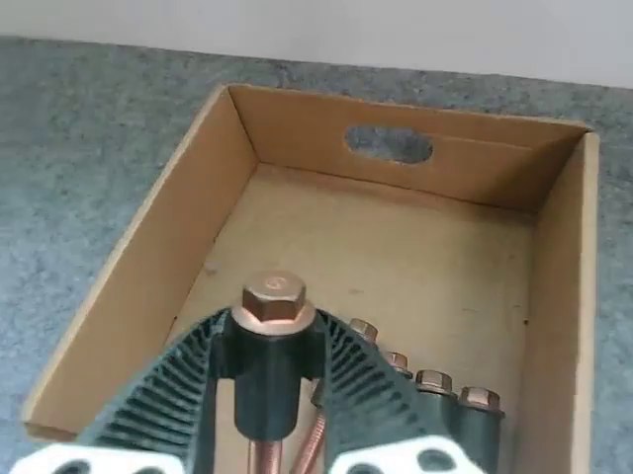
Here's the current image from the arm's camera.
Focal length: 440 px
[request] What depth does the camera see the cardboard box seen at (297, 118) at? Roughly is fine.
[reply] 26cm
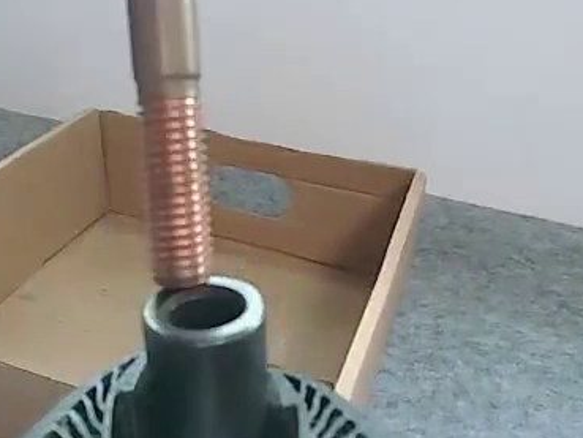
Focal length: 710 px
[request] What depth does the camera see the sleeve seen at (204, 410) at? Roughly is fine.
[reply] 11cm
